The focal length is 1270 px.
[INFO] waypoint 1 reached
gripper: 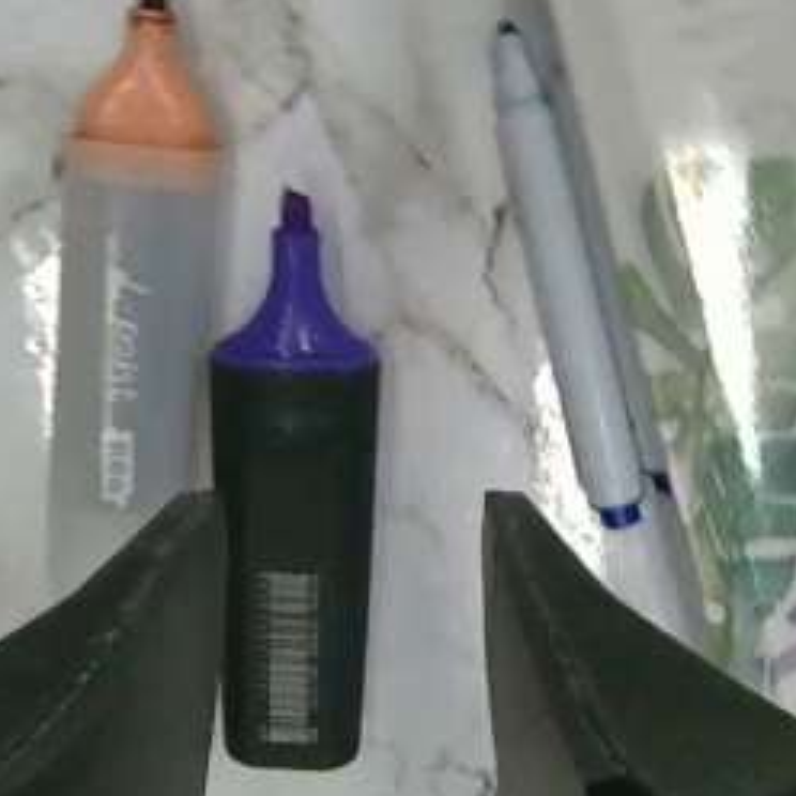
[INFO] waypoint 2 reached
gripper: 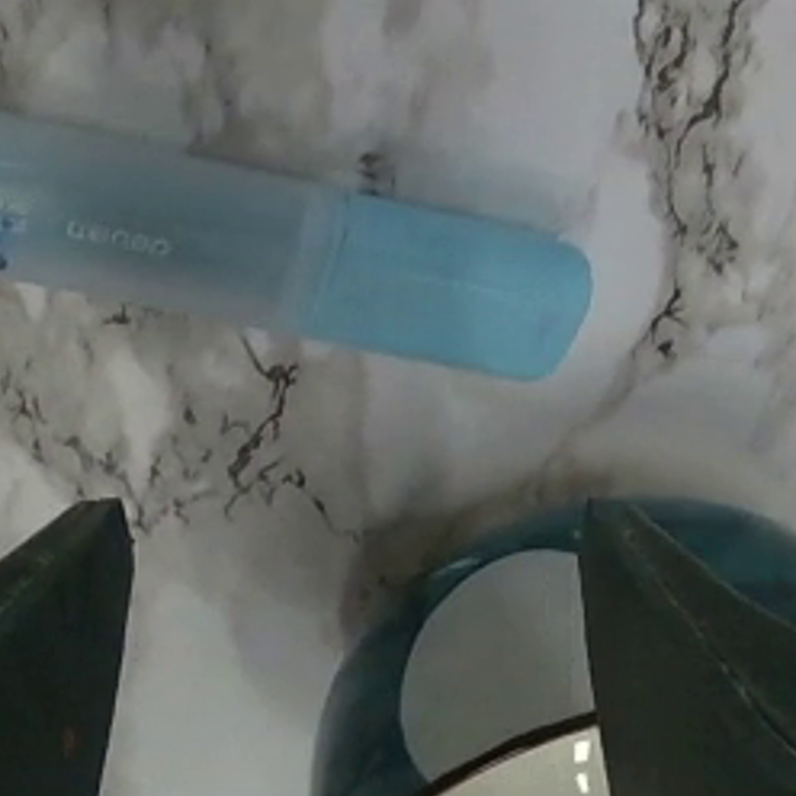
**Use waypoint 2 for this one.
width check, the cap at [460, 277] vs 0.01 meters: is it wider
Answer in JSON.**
{"estimate": true}

